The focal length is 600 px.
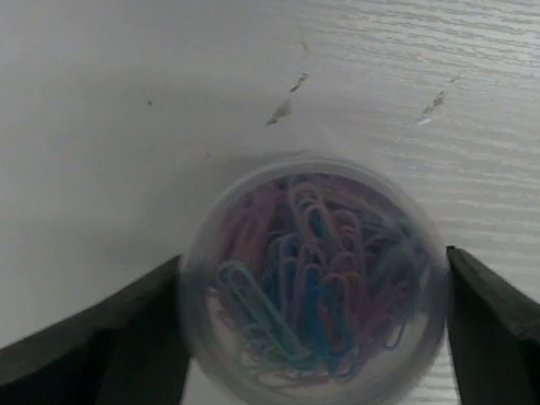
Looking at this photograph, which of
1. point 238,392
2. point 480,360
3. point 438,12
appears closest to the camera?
point 480,360

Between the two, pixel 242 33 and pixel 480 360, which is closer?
pixel 480 360

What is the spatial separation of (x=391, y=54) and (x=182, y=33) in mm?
60

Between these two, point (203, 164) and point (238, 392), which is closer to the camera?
point (238, 392)

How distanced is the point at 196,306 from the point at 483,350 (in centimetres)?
6.5

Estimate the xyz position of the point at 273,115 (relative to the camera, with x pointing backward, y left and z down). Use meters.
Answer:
(-0.174, -0.001, -0.025)

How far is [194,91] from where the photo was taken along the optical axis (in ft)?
0.573

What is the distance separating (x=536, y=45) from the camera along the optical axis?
16.4 cm

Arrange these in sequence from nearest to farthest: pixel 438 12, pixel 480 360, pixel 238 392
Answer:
1. pixel 480 360
2. pixel 238 392
3. pixel 438 12

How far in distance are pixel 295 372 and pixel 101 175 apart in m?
0.085

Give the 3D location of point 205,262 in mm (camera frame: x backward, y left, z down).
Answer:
(-140, 15, 14)

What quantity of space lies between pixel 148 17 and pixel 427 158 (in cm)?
9.0

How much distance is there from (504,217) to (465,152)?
0.92 inches

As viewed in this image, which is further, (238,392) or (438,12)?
(438,12)

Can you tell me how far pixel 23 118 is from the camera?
0.180 meters

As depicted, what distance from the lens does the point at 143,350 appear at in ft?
0.366

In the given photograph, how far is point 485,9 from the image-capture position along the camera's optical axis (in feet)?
0.536

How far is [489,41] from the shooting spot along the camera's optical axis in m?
0.165

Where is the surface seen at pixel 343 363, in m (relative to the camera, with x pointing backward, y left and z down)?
(-0.137, -0.017, 0.037)

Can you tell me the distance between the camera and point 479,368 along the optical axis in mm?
109

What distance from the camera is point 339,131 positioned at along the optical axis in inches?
6.82

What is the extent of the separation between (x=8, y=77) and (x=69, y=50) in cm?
2.0

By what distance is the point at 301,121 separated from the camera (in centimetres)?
17.4
